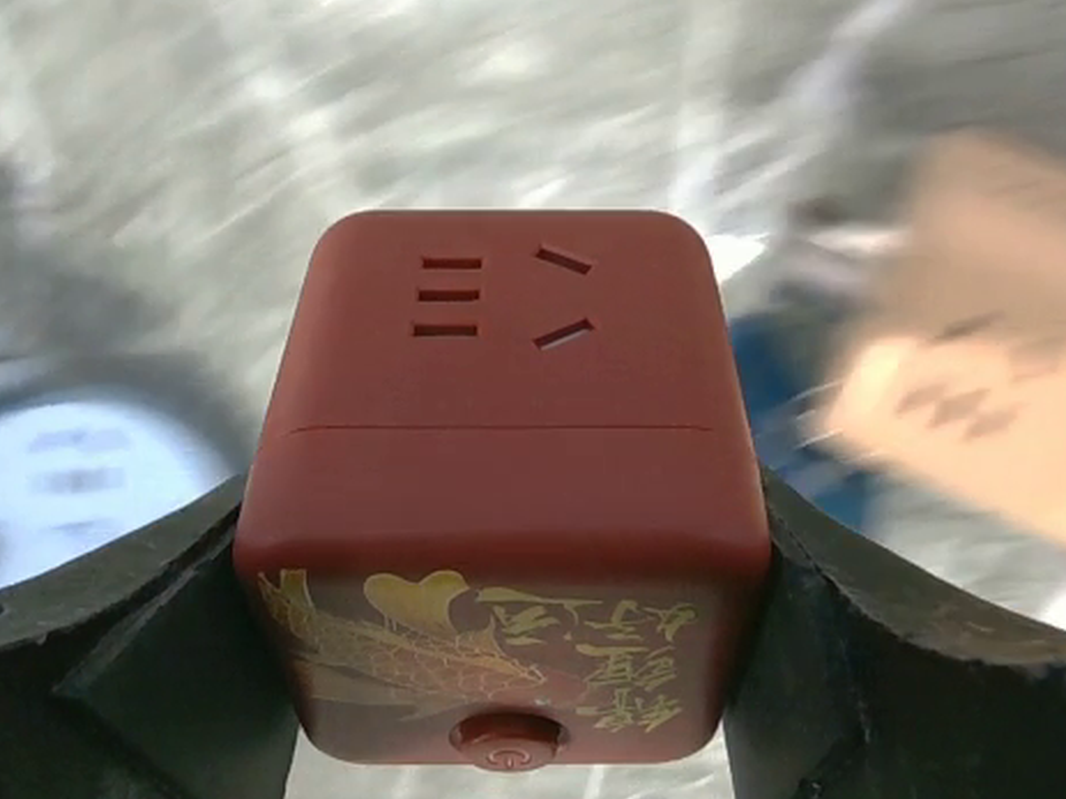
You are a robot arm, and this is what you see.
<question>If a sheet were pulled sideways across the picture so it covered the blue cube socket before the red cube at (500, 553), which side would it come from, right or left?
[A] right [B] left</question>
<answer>A</answer>
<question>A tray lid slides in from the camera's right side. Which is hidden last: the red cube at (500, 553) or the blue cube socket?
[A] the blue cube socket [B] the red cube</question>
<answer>B</answer>
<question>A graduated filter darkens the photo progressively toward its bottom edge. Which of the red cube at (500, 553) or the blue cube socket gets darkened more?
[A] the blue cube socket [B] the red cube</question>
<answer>B</answer>
